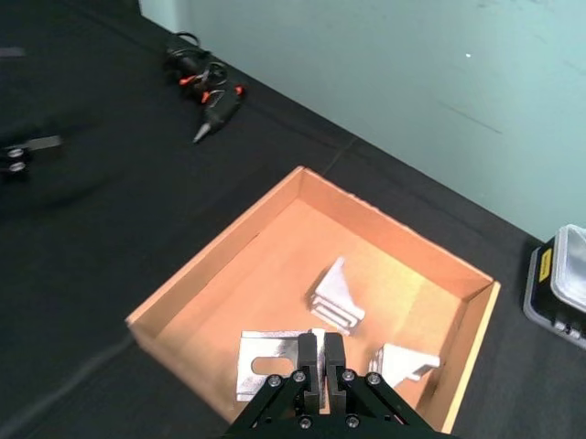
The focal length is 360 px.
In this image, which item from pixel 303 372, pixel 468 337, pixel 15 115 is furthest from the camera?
pixel 15 115

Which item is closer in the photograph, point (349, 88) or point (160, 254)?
point (160, 254)

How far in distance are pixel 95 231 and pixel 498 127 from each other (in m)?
0.620

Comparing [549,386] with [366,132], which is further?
[366,132]

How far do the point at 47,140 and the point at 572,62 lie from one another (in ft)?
2.073

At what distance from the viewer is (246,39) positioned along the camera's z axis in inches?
32.95

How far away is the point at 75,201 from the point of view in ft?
1.071

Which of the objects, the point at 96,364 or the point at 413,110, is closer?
the point at 96,364

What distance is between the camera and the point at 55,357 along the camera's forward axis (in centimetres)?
24.3

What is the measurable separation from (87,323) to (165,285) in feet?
0.233

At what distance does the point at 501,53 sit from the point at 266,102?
0.371 meters

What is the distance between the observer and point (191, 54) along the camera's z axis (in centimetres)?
43.5

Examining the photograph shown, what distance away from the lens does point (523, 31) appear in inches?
20.13

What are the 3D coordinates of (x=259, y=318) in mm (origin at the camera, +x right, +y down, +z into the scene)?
(-25, 77, 282)

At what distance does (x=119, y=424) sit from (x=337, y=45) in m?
0.700

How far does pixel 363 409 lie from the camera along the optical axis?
12.5 cm

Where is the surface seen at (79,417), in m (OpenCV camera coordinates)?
(-0.133, 0.124, 0.224)

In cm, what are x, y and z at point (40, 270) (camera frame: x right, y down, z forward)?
(-19.7, 3.9, 28.0)

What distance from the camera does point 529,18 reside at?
0.498 metres

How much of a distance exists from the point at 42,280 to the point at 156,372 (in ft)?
0.387

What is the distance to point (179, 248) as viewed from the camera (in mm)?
314

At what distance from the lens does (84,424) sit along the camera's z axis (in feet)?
0.728

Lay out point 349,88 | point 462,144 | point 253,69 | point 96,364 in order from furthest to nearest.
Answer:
point 253,69, point 349,88, point 462,144, point 96,364
